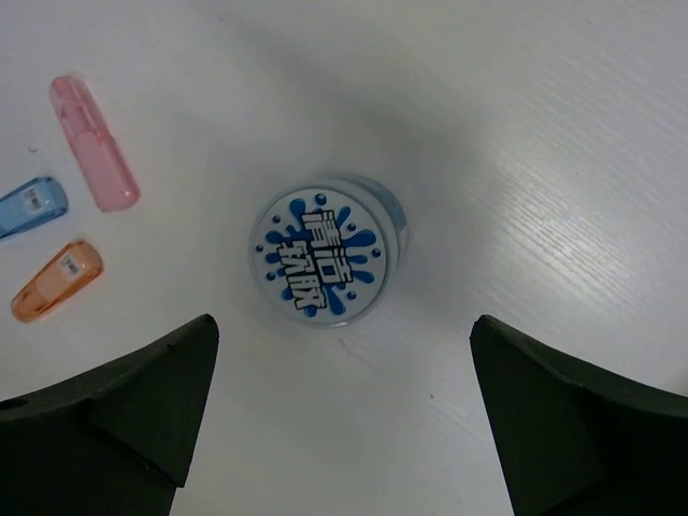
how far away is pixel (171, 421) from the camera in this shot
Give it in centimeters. 10.8
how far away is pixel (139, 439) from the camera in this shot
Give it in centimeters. 9.2
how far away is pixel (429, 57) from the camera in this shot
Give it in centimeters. 21.4
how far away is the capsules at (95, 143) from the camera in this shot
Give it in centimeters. 25.4
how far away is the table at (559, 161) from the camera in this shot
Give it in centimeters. 21.2
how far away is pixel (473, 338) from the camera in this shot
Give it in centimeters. 14.8
